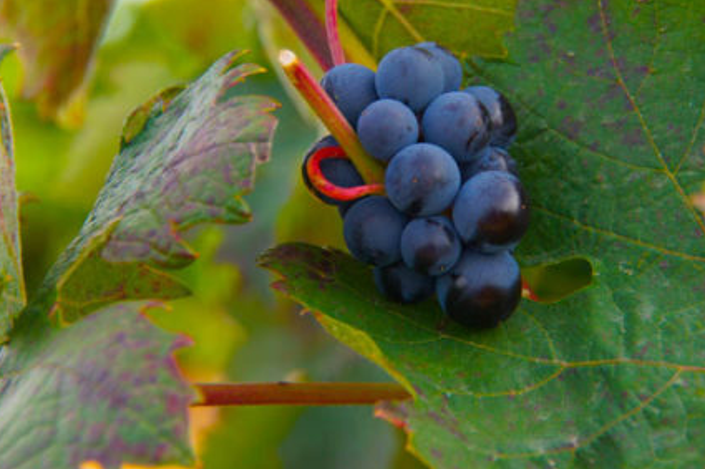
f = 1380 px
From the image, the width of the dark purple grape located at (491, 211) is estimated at 1.4 cm.
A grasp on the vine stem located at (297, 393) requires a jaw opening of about 0.4 cm.
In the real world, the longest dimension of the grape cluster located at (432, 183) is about 5.0 cm.
